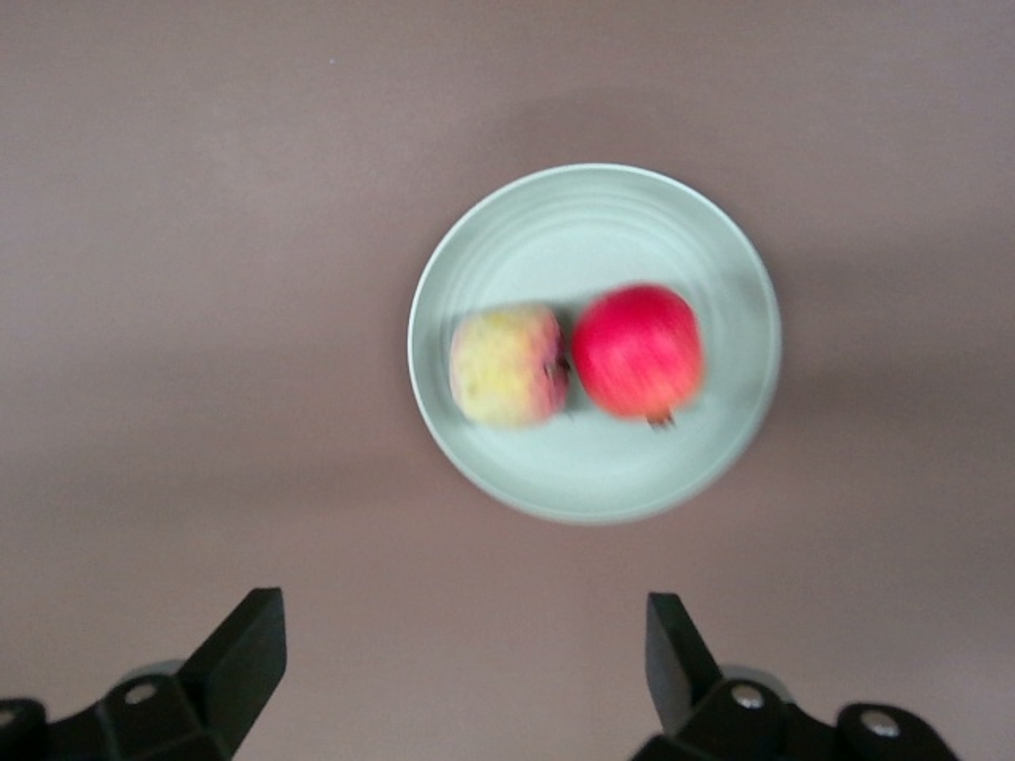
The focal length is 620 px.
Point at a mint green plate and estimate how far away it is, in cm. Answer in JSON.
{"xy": [568, 233], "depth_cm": 37.6}
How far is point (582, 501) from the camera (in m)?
0.41
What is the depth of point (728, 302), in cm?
37.1
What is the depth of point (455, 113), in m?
0.37
